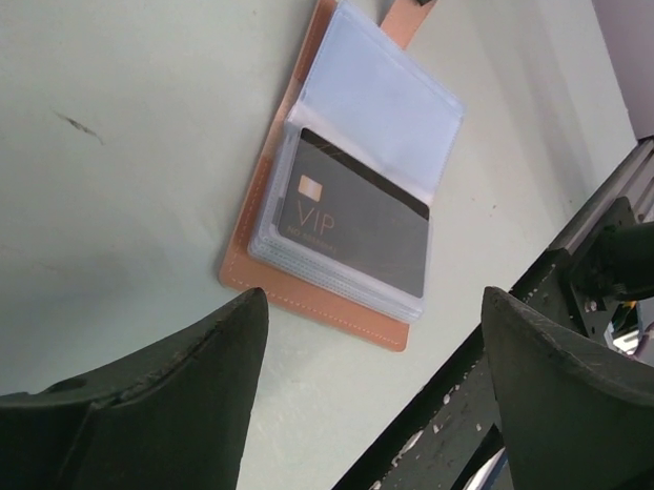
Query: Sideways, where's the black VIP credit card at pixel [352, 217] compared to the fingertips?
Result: Left 0.010 m.
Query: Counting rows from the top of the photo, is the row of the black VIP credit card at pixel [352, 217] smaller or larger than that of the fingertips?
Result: Smaller.
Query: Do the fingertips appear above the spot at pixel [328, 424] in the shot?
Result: Yes.
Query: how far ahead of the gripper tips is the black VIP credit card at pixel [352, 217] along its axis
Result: Around 0.059 m.
